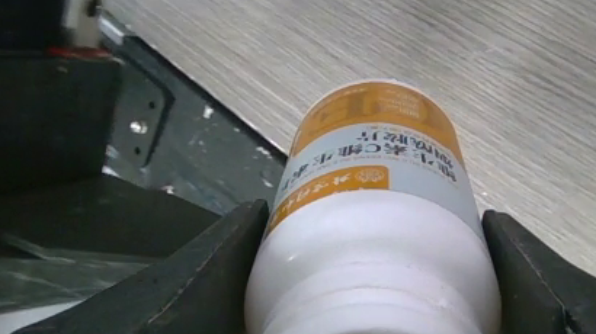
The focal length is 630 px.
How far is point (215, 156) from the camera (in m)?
0.440
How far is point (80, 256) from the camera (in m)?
0.152
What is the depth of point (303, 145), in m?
0.153
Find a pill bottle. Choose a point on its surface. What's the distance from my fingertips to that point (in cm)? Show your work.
Where the fingertips would meet: pixel (371, 220), depth ≈ 14.9 cm
Pill bottle: pixel (374, 295), depth ≈ 9.6 cm
Forward = object depth - fingertip depth = 9.6 - 14.9 = -5.3 cm
Right of the fingertips ≈ 0.2 cm
Down from the fingertips ≈ 0.5 cm
Total distance = √(forward² + right² + down²) = √((-5.3)² + 0.2² + 0.5²) = 5.3 cm
